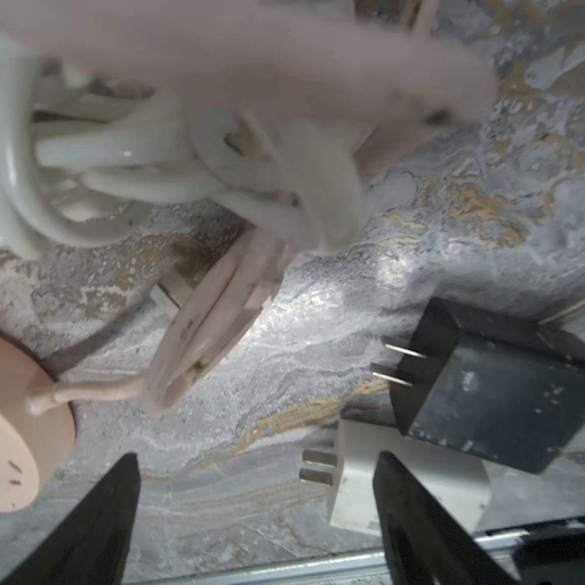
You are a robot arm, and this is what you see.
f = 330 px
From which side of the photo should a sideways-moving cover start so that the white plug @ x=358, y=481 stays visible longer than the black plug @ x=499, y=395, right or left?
right

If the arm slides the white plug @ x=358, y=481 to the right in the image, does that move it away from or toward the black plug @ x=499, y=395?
toward

